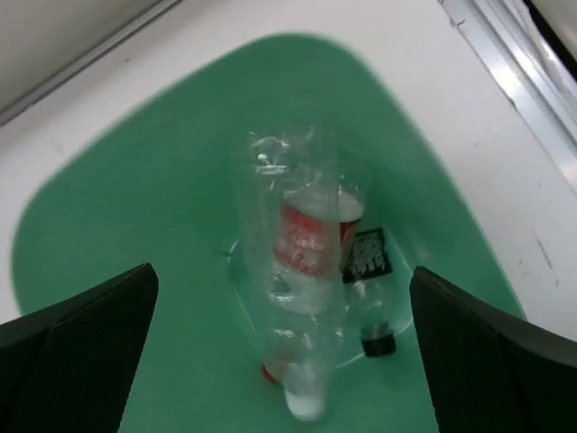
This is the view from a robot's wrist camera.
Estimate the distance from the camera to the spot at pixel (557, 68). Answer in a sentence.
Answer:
It's about 419 mm away.
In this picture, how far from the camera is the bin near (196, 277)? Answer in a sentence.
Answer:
It's roughly 388 mm from the lens.
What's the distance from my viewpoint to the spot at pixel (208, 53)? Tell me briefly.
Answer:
Depth: 484 mm.
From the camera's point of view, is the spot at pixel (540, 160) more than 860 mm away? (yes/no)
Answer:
no
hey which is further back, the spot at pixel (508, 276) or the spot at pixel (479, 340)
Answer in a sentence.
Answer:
The more distant is the spot at pixel (508, 276).
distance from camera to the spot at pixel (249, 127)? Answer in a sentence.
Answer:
The camera is 258 mm from the spot at pixel (249, 127).
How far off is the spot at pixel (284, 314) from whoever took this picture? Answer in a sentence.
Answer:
The spot at pixel (284, 314) sits about 346 mm away.
